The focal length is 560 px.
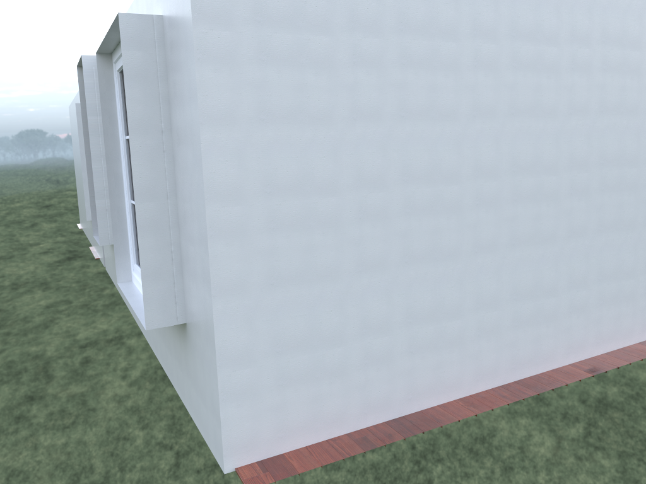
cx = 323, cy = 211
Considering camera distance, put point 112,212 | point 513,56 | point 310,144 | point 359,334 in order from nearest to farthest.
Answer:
point 310,144
point 359,334
point 513,56
point 112,212

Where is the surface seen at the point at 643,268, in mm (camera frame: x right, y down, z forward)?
(2730, 489, 4754)

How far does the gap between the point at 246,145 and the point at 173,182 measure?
779 millimetres

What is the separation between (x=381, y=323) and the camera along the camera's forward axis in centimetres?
358

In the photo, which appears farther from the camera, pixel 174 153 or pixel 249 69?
pixel 174 153

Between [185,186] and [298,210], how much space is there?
715mm

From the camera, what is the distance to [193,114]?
120 inches

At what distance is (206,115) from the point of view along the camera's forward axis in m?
2.96

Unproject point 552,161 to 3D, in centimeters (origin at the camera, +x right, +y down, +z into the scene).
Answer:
(170, -37, 415)

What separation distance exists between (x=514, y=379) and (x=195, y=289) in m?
2.46

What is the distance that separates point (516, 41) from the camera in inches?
153

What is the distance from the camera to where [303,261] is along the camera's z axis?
3292 millimetres

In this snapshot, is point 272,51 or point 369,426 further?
point 369,426

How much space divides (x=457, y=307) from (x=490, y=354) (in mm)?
502

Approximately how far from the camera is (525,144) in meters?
4.01

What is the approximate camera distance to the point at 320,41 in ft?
10.6

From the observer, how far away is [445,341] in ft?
12.6

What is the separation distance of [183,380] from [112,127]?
2.25 meters

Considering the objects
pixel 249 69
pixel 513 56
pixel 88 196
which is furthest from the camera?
pixel 88 196

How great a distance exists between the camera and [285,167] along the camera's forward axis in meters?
3.19

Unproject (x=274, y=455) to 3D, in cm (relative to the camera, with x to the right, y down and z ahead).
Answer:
(-29, 145, 332)

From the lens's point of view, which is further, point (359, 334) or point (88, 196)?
point (88, 196)

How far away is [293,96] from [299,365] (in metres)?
1.58
